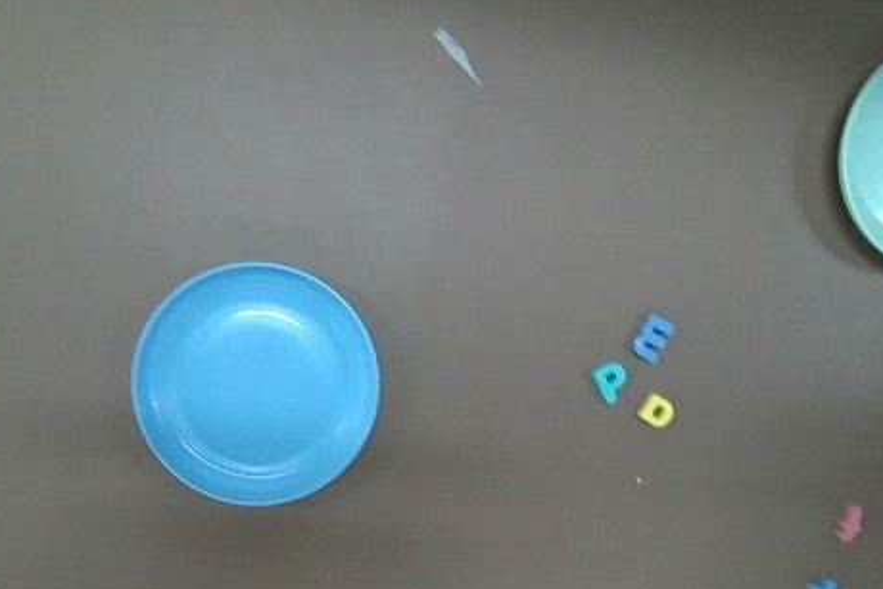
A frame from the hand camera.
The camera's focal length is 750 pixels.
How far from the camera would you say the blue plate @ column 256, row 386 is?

I'd say 61.6 centimetres.

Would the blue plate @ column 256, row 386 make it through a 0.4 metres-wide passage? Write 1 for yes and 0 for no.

1

